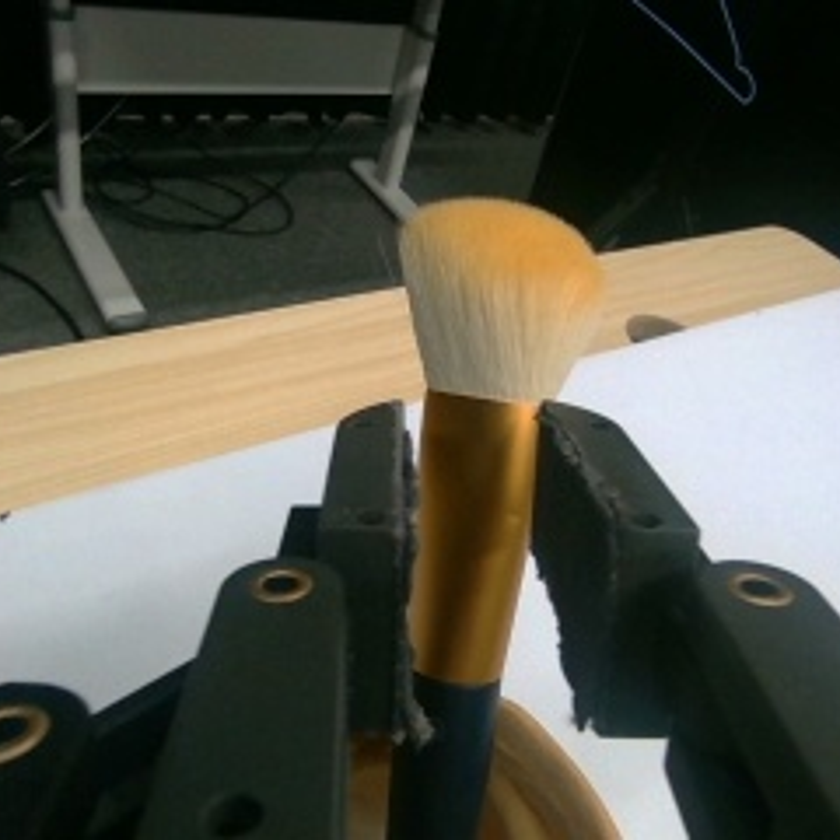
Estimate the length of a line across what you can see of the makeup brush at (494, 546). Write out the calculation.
Physical span: about 7.5 cm
Endpoints: (491, 752), (501, 199)
Span in pixels = sqrt((501 - 491)^2 + (752 - 199)^2) = 553 px
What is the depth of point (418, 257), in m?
0.096
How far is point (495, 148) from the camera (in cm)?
220.6
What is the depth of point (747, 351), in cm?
40.3
